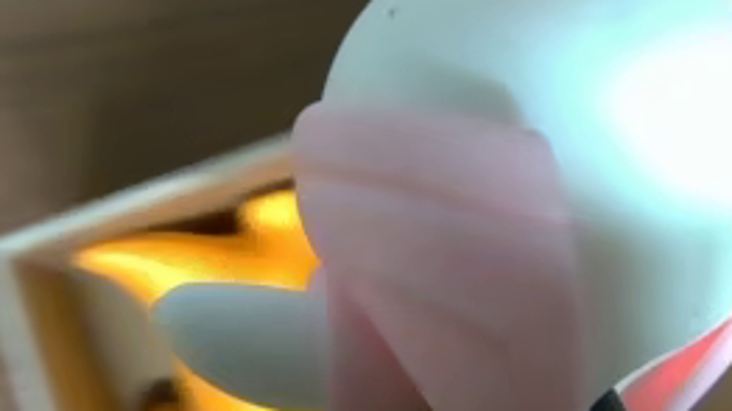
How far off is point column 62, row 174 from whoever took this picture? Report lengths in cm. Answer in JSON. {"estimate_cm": 34.4}
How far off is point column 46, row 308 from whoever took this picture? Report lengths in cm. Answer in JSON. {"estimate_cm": 27.8}
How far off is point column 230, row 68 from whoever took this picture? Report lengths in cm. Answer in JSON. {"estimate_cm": 35.5}
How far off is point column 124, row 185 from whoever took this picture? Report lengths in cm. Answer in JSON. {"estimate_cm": 34.5}
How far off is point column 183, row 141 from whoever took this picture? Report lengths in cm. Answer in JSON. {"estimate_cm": 34.9}
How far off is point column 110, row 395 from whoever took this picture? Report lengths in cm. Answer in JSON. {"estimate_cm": 32.6}
